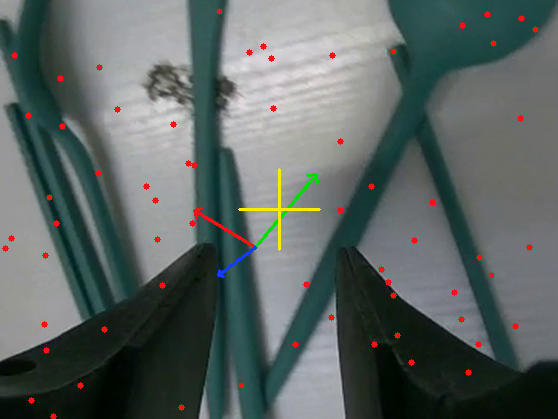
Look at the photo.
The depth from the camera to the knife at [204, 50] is 6.9 inches.
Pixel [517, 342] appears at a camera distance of 6.8 inches.
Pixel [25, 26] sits 7.2 inches from the camera.
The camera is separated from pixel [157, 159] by 7.5 inches.
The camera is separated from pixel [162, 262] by 7.9 inches.
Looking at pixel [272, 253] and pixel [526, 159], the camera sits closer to pixel [526, 159].
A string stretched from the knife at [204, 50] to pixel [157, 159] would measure 1.5 inches.
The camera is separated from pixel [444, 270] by 6.9 inches.
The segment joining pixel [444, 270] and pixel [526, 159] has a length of 1.5 inches.
